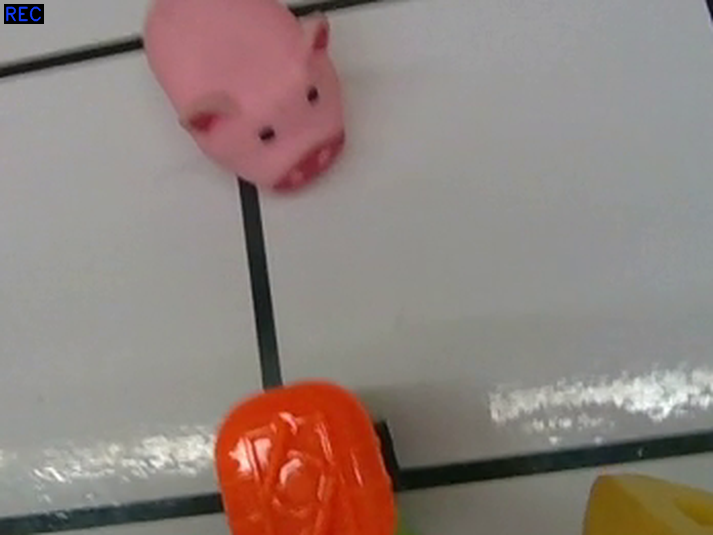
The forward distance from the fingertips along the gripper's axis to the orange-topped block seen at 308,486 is 0.02 metres.
